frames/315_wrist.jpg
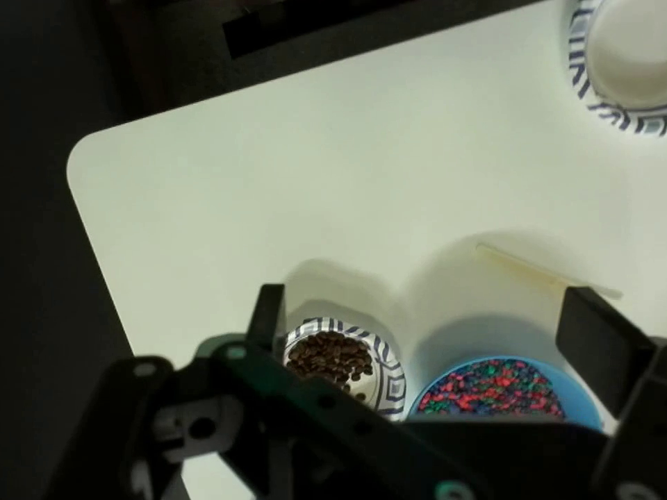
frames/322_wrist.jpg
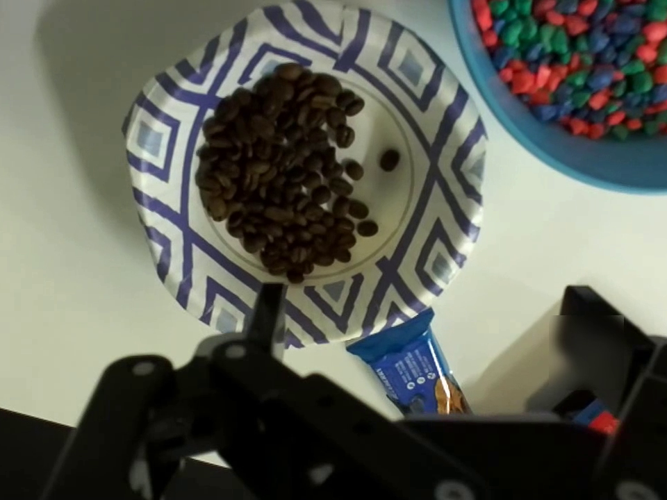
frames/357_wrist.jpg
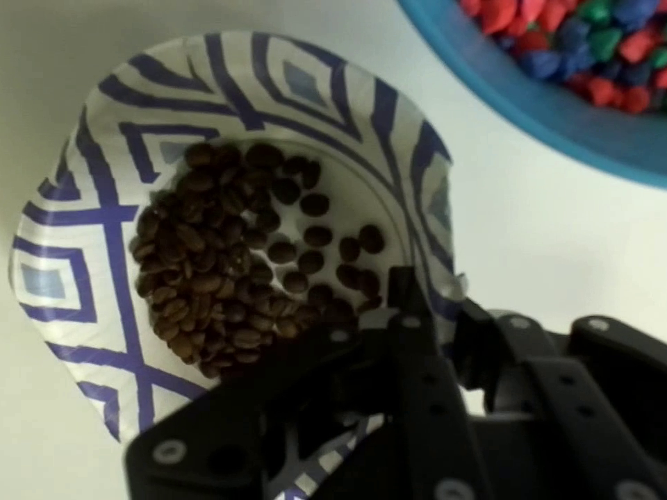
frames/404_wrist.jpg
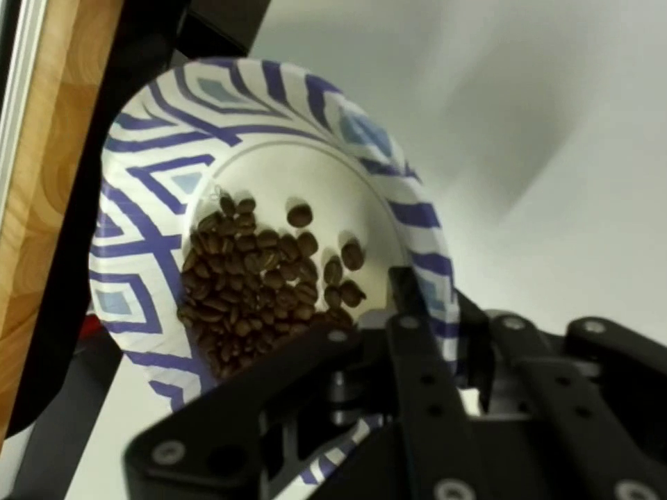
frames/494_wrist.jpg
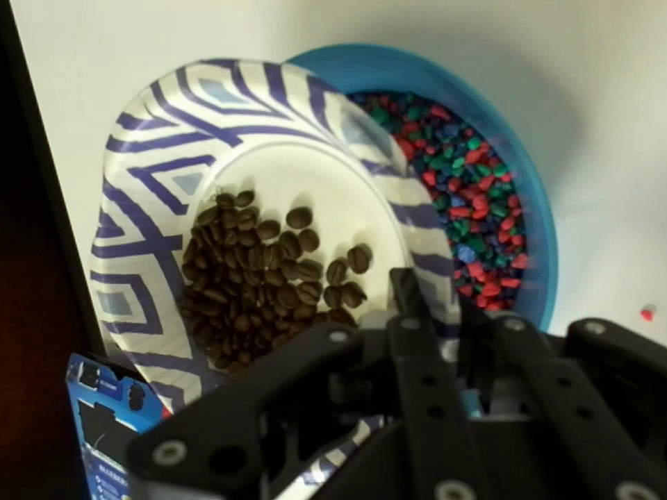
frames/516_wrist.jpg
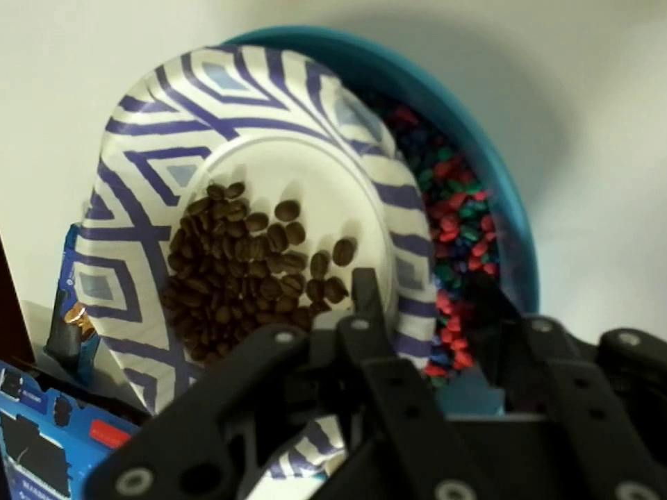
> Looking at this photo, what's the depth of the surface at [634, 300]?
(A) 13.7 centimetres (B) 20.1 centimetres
(B) 20.1 centimetres
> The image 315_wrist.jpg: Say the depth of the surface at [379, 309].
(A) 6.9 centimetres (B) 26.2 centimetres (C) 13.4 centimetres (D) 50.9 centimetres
(D) 50.9 centimetres
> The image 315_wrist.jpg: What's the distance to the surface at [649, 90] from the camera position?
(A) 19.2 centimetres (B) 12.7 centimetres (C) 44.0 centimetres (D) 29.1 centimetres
(C) 44.0 centimetres
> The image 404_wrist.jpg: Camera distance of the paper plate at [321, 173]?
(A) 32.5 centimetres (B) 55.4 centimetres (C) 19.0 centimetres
(C) 19.0 centimetres
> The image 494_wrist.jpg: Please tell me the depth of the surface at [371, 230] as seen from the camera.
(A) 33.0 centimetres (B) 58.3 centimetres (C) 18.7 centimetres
(C) 18.7 centimetres
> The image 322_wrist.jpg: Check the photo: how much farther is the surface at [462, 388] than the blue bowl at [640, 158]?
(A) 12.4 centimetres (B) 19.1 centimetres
(A) 12.4 centimetres
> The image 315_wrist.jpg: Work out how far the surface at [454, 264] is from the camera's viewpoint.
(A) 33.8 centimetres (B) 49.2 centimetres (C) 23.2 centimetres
(B) 49.2 centimetres
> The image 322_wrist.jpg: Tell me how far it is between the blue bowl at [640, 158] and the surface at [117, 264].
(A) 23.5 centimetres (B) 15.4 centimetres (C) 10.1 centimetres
(A) 23.5 centimetres
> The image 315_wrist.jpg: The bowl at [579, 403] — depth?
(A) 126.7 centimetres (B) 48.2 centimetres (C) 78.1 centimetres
(B) 48.2 centimetres
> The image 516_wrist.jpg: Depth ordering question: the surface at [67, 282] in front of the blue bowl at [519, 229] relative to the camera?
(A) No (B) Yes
(A) No
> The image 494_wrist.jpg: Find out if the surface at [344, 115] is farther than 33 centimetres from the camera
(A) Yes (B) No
(B) No
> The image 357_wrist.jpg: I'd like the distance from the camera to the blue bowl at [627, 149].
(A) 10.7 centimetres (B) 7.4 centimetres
(A) 10.7 centimetres
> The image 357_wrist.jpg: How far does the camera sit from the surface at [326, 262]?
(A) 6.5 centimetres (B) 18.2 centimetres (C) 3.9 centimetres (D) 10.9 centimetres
(B) 18.2 centimetres
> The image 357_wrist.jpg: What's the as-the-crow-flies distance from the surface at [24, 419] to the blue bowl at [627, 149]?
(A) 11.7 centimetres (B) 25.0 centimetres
(B) 25.0 centimetres
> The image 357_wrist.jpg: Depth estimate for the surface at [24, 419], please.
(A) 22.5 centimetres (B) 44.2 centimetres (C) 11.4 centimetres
(A) 22.5 centimetres
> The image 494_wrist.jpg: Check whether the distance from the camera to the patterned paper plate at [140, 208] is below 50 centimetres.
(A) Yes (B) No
(A) Yes
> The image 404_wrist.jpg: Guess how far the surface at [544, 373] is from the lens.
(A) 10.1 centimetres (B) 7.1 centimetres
(A) 10.1 centimetres
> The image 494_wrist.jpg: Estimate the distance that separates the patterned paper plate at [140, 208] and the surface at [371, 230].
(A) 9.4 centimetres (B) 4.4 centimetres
(A) 9.4 centimetres
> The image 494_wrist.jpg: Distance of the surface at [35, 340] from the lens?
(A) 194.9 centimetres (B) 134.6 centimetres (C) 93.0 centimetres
(C) 93.0 centimetres
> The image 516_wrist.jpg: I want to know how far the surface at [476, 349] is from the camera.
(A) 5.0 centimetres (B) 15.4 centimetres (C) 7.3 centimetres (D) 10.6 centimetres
(B) 15.4 centimetres
